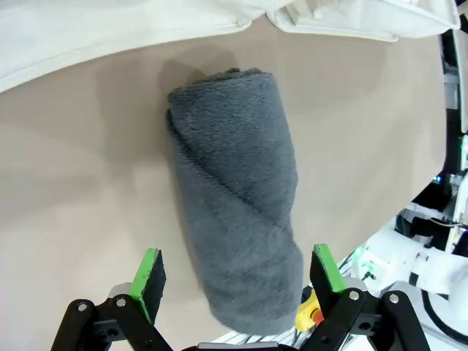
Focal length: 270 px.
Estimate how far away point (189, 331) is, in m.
0.26
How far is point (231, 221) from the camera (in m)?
0.17
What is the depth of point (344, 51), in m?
0.29
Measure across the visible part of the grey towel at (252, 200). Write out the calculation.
True size ≈ 8.1 cm
Opposite edges: (185, 214), (294, 193)
Size in pixels = √((294 - 185)² + (214 - 193)²) = 111 px
